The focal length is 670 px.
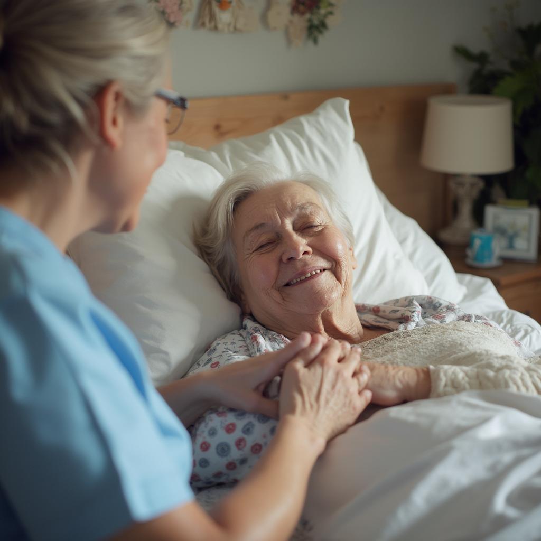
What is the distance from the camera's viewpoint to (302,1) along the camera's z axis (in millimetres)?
2609

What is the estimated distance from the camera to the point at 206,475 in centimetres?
122

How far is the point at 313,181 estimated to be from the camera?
174cm

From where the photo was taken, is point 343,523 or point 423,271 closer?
point 343,523

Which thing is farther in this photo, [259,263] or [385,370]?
[259,263]

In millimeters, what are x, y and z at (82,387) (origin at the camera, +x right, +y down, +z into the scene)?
(-190, 118, 671)

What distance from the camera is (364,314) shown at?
1.75 meters

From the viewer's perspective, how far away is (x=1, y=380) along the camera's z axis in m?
0.68

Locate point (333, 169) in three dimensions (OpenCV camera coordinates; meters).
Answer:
(0.20, -0.32, 2.09)

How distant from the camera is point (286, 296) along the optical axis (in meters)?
1.53

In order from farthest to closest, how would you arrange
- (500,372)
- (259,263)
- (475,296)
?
(475,296)
(259,263)
(500,372)

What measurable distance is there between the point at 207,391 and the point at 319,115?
49.3 inches

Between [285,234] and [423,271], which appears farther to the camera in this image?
[423,271]

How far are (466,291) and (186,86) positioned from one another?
1.25 m

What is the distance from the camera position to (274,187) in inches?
65.2

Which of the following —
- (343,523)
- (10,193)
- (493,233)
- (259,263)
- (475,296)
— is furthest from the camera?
(493,233)

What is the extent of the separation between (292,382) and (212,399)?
184 mm

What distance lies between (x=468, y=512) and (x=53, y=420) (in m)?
0.60

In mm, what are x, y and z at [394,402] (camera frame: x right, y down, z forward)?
(227, 241, 1220)

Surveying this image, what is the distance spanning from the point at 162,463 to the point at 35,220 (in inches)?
12.7

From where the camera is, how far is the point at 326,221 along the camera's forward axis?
1631 mm

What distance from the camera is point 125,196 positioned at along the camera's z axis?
2.81 ft

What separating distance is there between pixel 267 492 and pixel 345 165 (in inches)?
56.7
